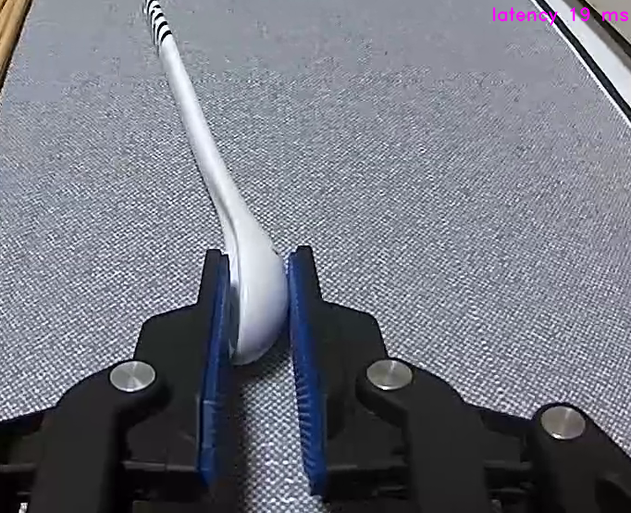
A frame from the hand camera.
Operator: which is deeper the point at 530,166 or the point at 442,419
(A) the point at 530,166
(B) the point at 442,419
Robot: A
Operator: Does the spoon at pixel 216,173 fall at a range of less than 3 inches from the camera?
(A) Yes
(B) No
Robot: B
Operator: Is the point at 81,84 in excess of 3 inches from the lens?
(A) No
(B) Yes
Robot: B
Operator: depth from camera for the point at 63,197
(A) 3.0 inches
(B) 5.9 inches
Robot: B
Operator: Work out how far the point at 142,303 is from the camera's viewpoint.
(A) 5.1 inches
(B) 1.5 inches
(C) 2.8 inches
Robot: A
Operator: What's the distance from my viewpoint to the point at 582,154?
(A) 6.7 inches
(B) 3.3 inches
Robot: A
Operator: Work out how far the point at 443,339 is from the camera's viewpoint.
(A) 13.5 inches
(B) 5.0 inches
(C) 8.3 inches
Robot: B
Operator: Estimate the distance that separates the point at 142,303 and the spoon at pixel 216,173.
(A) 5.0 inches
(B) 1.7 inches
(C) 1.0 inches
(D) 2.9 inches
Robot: B
